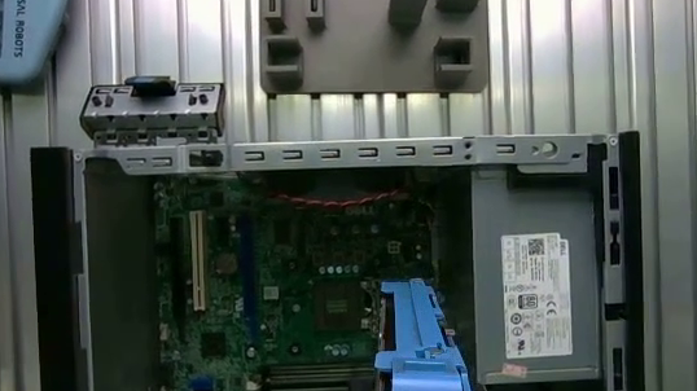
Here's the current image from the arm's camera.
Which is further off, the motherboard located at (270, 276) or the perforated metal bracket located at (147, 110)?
The motherboard

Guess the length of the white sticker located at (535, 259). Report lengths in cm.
~7.7 centimetres

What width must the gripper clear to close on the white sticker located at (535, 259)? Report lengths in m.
~0.041 metres

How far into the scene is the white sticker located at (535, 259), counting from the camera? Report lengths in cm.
~32.1 centimetres

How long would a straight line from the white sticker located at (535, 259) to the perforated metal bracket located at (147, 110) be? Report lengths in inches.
~10.6 inches

